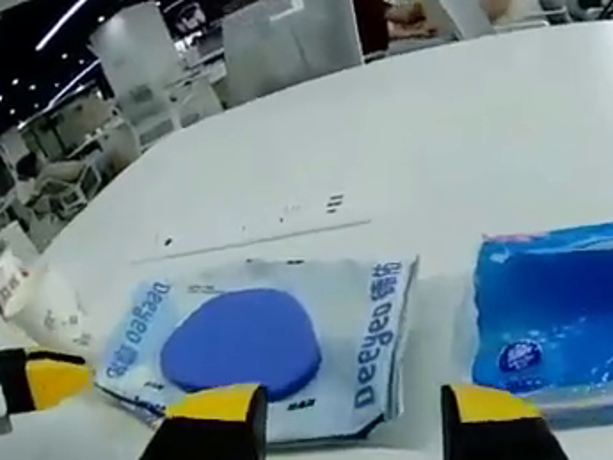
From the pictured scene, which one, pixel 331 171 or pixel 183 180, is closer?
pixel 331 171

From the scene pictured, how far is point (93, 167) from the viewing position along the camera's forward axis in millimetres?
3561

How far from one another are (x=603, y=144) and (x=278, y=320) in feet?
0.970

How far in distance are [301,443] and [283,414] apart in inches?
0.69

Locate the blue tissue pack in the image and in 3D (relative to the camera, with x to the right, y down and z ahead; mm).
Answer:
(612, 309), at (127, 36, 117)

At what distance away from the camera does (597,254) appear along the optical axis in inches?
4.67

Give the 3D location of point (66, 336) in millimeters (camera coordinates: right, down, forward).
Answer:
(-205, 90, 263)

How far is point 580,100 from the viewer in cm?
31.1

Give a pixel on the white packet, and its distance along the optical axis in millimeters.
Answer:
(258,345), 208 millimeters

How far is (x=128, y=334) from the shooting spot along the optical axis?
25.5 cm

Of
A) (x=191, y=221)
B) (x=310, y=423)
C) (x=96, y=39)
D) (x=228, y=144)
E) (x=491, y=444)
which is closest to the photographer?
(x=491, y=444)

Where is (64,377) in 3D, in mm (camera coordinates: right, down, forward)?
(-148, 88, 180)

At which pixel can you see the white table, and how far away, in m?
(599,125), 0.263 m

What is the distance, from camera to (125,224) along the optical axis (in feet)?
1.784

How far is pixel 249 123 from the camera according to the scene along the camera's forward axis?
72.4cm

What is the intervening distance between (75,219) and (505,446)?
0.905 m

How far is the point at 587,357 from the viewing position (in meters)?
0.115

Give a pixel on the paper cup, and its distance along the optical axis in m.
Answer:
[41, 302], 0.247 m

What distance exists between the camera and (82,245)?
0.571 m

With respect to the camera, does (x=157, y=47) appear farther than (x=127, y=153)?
Yes
